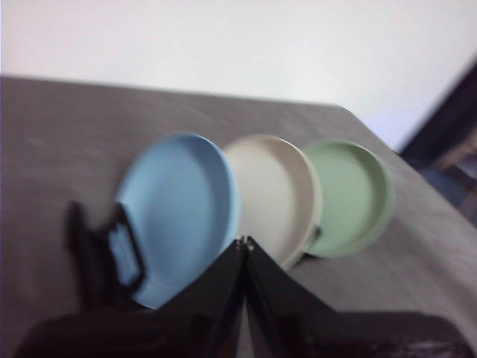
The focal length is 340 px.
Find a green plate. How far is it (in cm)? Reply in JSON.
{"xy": [358, 190], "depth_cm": 56.2}
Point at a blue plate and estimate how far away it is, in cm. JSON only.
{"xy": [177, 194], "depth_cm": 41.6}
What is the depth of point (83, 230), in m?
0.380
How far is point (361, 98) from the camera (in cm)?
123.1
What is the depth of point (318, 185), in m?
0.412
